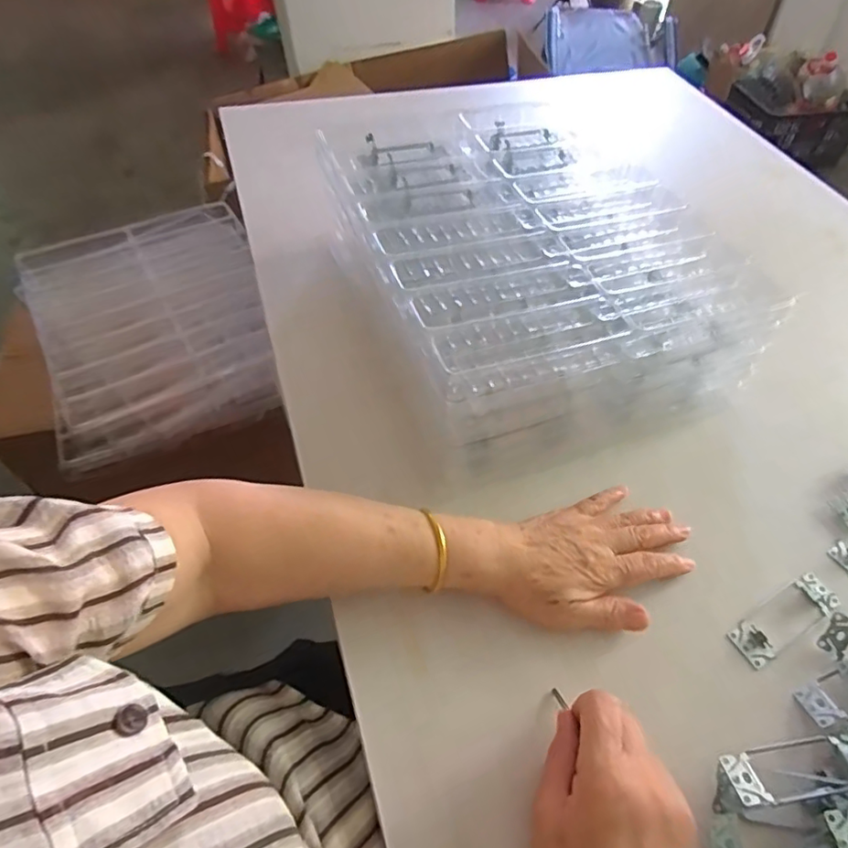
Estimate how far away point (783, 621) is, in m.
0.46
